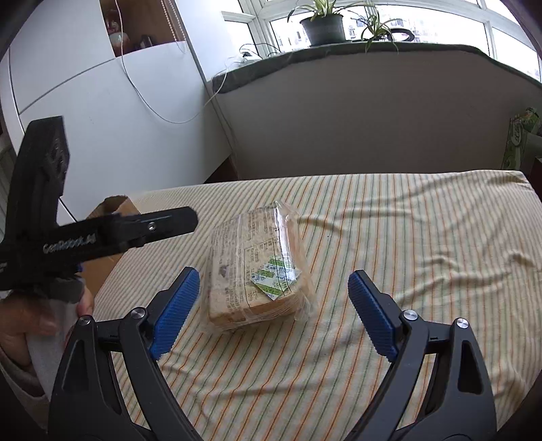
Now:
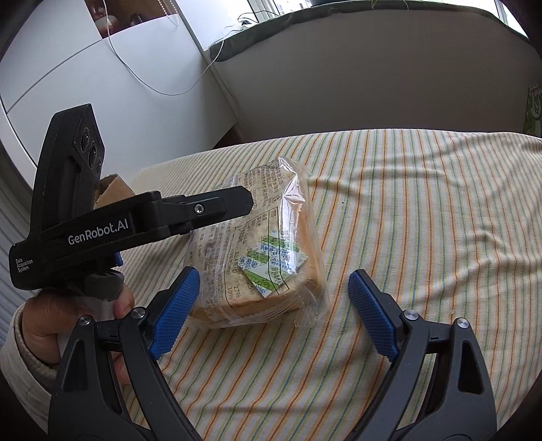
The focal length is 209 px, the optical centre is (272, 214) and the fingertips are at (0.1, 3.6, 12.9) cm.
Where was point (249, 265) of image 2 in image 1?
[259, 279]
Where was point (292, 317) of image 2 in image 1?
[291, 318]
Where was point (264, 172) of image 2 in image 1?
[265, 211]
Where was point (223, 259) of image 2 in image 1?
[240, 274]
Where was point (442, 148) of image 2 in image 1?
[411, 190]
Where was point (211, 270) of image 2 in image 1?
[232, 282]
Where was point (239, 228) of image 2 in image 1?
[248, 250]
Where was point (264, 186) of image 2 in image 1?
[265, 220]
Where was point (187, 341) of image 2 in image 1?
[203, 342]
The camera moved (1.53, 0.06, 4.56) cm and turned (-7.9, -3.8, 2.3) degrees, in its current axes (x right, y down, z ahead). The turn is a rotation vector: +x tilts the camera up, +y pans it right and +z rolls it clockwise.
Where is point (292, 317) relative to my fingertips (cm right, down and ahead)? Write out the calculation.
Same point in image 1: (291, 318)
Lens distortion: too large to triangulate
Depth ≈ 11.1 cm
Right of the camera ≈ 1.2 cm
Down from the camera ≈ 5.9 cm
From the fingertips = (right, down, depth) − fingertips = (1.2, 5.9, 11.1) − (0.1, 3.6, 12.9) = (1.1, 2.3, -1.8) cm
If I closed now, would that point be between the fingertips? maybe
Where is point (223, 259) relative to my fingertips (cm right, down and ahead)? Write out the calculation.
Same point in image 1: (240, 274)
Lens distortion: small
Corrected for the turn = (240, 274) rotated by (7.9, 3.8, -2.3) degrees = (257, 244)
Shift in x = 257 − 223 = 34 px
Pixels from centre = 257 − 272 = -15 px
Depth = (focal length × move right − pixels from centre × move ahead) ÷ shift = (209 × 1.53 − (-15) × 4.56) ÷ 34 = (319.77 − (-68.4)) ÷ 34 = 388.17 ÷ 34 = 11.4 cm
Right of the camera = (x − centre x) × depth ÷ focal length = (223 − 272) × 11.4 ÷ 209 = -2.7 cm
Down from the camera = (y − centre y) × depth ÷ focal length = (259 − 214) × 11.4 ÷ 209 = 2.5 cm
From the fingertips = (right, down, depth) − fingertips = (-2.7, 2.5, 11.4) − (0.1, 3.6, 12.9) = (-2.8, -1.1, -1.5) cm
If I closed now, would that point be between the fingertips? maybe
